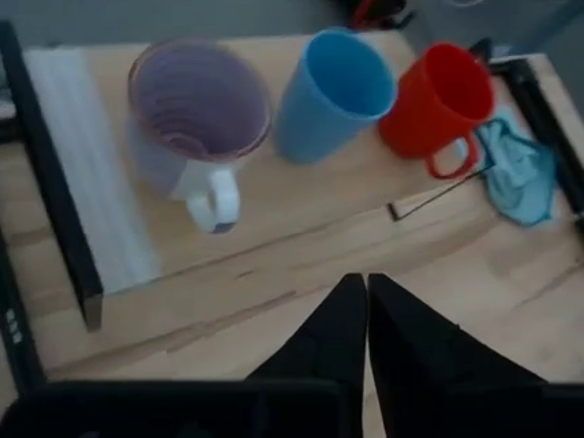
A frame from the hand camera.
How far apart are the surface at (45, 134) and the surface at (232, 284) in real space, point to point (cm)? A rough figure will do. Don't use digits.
twenty-six centimetres

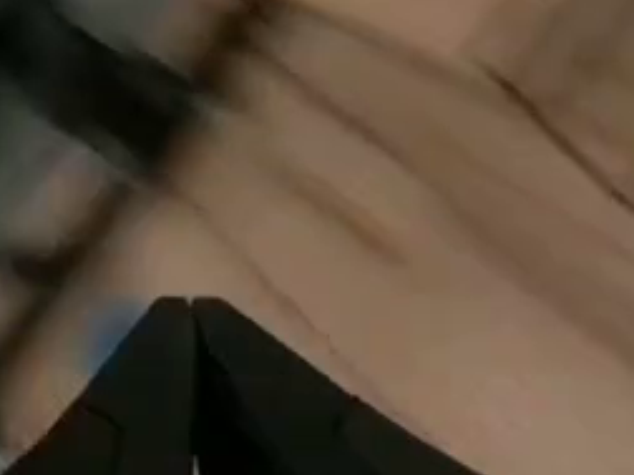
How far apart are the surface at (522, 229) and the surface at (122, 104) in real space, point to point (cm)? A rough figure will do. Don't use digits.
forty-three centimetres

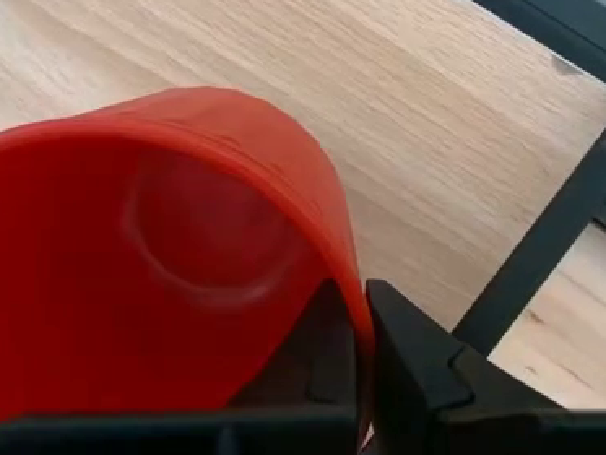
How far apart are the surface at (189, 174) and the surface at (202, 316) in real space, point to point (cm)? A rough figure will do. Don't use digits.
four centimetres

